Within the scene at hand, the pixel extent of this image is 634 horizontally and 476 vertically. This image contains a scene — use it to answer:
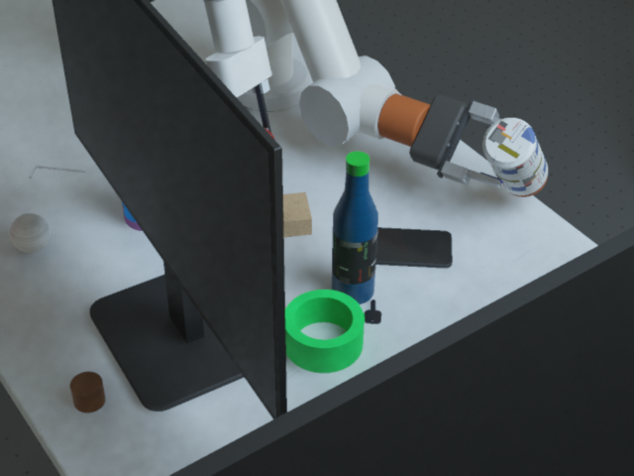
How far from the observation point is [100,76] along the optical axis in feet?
4.49

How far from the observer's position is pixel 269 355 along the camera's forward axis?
1.15 m

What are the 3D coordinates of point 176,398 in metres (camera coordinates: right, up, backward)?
(-0.175, -0.200, -1.408)

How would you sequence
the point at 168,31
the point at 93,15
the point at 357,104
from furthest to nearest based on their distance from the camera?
the point at 357,104 → the point at 93,15 → the point at 168,31

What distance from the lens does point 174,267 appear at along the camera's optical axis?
4.472 ft

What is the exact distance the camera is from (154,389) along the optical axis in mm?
1418

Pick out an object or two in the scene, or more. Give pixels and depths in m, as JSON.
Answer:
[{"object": "key", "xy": [372, 314], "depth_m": 1.526}]

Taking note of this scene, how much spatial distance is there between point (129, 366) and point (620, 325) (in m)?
0.61

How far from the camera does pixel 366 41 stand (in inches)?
142.29

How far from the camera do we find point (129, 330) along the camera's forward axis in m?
1.49

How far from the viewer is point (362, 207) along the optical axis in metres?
1.44

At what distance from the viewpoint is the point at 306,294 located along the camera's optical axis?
1.49 m

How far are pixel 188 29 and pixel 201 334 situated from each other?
78.6 centimetres

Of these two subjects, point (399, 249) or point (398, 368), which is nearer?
point (398, 368)

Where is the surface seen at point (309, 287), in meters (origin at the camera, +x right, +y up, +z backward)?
(-0.010, -0.068, -1.570)

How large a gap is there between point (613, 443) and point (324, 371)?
1.243 feet

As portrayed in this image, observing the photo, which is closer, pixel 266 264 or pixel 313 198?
pixel 266 264

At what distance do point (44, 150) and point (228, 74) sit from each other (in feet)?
1.35
